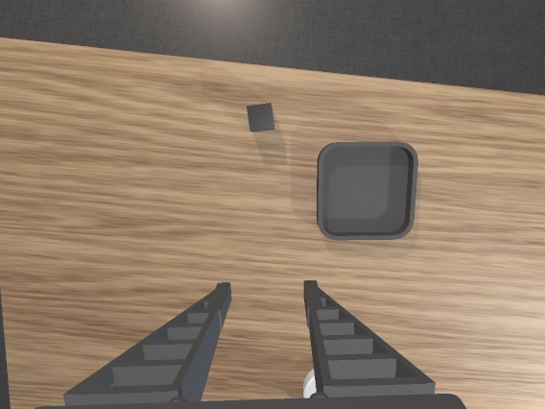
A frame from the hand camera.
Q: Find the depth of the tray near <367, 190>. A rough figure will do. Reply in plain English.
A: Relative to the camera, the tray near <367, 190> sits at a depth of 18 inches.
Q: Tell me how much more distant the cube near <260, 117> is than the surface at <356, 345>. A rough figure will do. Reply in plain English.
A: From the camera, the cube near <260, 117> is more distant than the surface at <356, 345> by 12 inches.
Q: Tell me the distance from the viewpoint to the surface at <362, 82>. A rough figure will do. Reply in plain English.
A: Seen from the camera, the surface at <362, 82> lies at a depth of 17 inches.
Q: Of the surface at <114, 23> and the surface at <90, 312>, which sits deeper in the scene? Reply in plain English.
A: Checking the surface at <114, 23> against the surface at <90, 312>, the farther from the camera turns out to be the surface at <114, 23>.
Q: is the surface at <409, 165> closer than 10 inches to the camera
Yes or no?
A: no
Q: Give me the depth of the surface at <522, 362>. A rough figure will do. Reply in plain English.
A: The surface at <522, 362> has a depth from the camera of 19 inches.
Q: Please determine how far apart the tray near <367, 190> and the cube near <260, 117> are. A rough figure will do. Reply in plain English.
A: distance from the tray near <367, 190> to the cube near <260, 117> is roughly 7 inches
